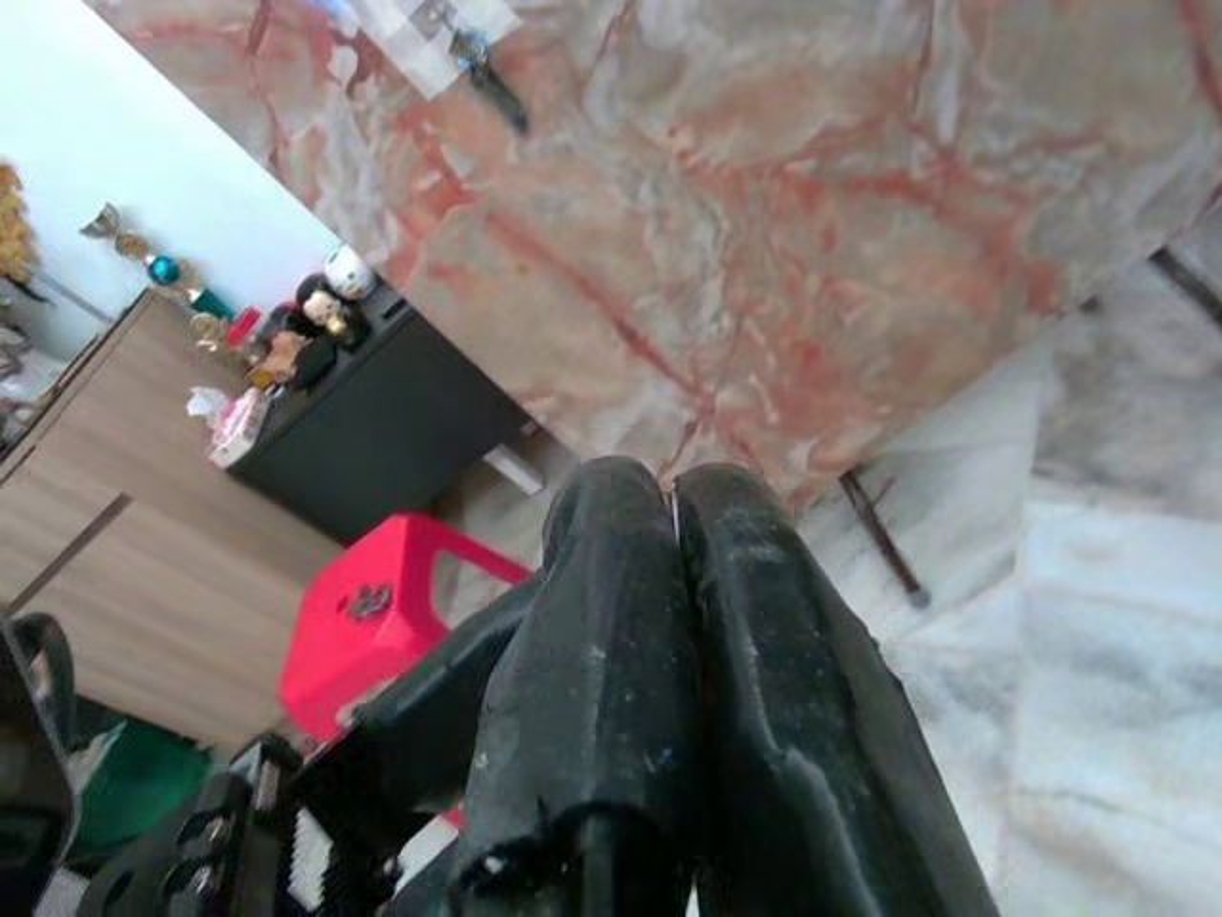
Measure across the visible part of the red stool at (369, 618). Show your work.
True size ≈ 35.1 cm
Edge pixels: (279, 695), (464, 538)
Size in pixels = √((464 - 279)² + (695 - 538)²) = 243 px
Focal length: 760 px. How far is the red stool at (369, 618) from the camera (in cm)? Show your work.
Depth = focal length · true size / size in pixels = 760 · 35.1 / 243 = 109.8 cm
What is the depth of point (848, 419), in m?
0.89
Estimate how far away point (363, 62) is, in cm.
66.5
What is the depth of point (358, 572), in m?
1.19
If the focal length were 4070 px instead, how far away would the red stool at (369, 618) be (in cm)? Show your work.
Depth = focal length · true size / size in pixels = 4070 · 35.1 / 243 = 587.9 cm
